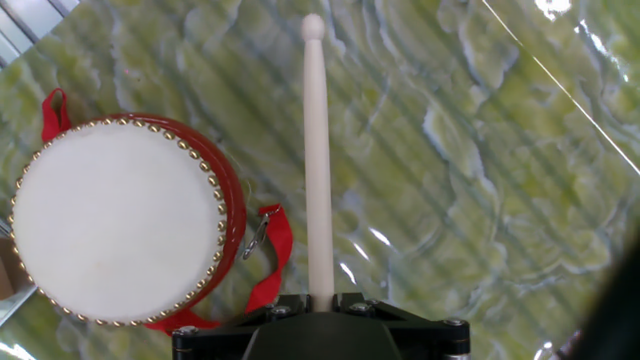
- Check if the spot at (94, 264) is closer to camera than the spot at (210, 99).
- Yes
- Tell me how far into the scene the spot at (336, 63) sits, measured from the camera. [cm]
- Approximately 47.0 centimetres
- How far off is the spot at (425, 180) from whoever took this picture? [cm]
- Approximately 48.3 centimetres
